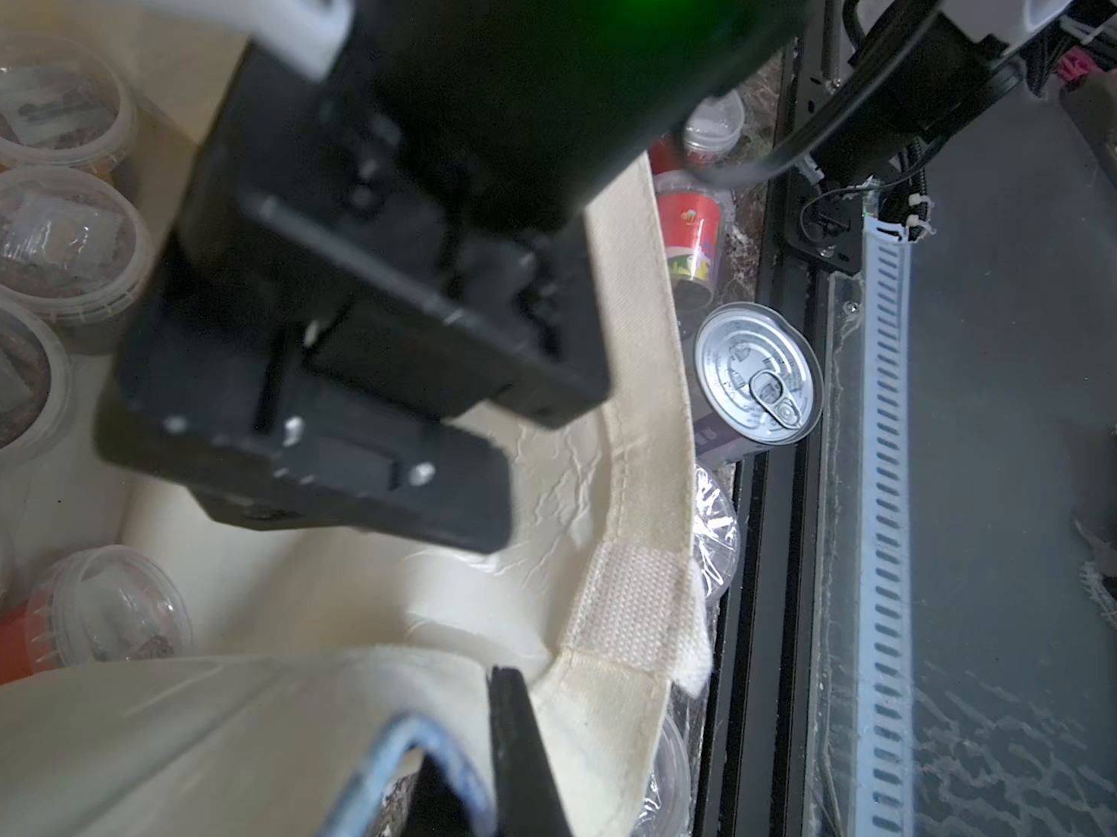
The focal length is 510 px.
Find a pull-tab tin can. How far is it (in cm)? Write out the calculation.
Location: (754, 373)
Endpoints: (746, 303), (762, 450)
Size in pixels = sqrt((762 - 746)^2 + (450 - 303)^2) = 148 px
Actual size: about 7.6 cm
Distance from the camera = focal length * actual size / size in pixels = 510 * 7.6 / 148 = 26.2 cm
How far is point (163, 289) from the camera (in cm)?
6.5
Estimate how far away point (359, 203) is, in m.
0.065
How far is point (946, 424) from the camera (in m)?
0.383
